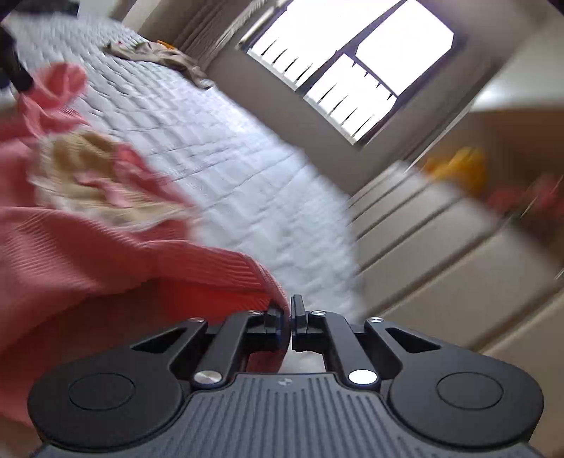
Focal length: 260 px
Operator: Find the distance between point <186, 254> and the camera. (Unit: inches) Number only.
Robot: 6.0
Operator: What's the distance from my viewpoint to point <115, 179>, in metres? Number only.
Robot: 0.252
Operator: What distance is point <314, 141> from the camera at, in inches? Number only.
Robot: 75.0
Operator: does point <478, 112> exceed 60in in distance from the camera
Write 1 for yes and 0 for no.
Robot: 0
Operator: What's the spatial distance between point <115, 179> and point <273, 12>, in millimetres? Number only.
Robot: 2265
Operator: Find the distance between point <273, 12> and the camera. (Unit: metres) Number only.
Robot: 1.596
